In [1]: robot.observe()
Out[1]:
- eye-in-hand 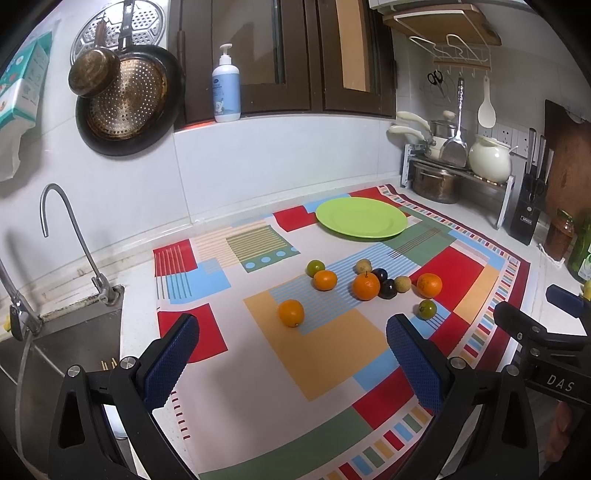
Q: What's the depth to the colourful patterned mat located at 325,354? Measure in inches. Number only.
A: 9.4
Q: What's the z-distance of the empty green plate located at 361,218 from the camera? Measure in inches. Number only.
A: 20.2
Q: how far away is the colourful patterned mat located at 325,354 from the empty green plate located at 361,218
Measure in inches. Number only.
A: 14.2
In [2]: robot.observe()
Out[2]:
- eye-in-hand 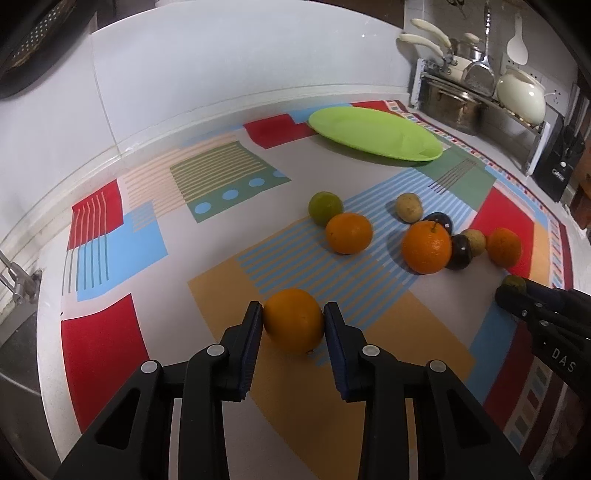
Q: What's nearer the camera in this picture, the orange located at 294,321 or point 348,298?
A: orange located at 294,321
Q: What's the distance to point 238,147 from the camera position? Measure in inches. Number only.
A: 11.1
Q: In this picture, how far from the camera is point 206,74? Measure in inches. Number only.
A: 9.0
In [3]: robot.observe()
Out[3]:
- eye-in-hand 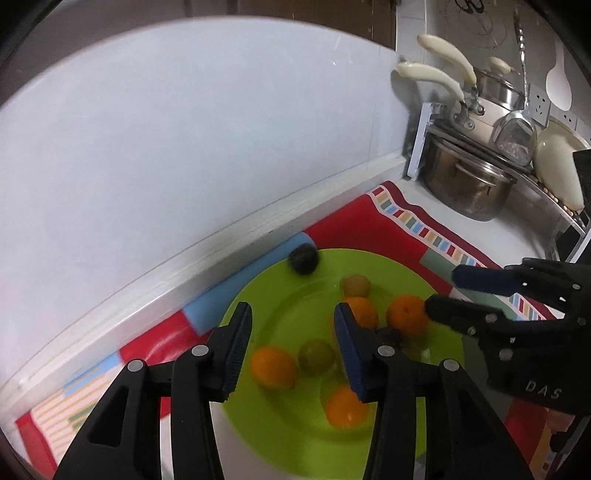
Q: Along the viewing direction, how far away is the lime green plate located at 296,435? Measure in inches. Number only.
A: 4.8
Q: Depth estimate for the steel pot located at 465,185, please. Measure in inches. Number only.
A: 11.1
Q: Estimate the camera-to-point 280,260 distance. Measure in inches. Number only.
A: 9.0
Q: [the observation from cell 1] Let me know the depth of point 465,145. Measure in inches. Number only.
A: 19.1
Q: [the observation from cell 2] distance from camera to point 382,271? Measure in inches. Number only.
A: 6.1
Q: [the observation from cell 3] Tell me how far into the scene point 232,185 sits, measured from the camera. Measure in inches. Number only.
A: 7.2
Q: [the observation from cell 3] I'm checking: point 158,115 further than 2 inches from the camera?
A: yes
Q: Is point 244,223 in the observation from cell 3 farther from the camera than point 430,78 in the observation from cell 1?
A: no
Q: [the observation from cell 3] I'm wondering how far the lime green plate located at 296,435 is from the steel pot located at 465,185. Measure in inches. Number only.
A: 15.8
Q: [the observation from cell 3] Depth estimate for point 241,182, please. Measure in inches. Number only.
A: 7.4
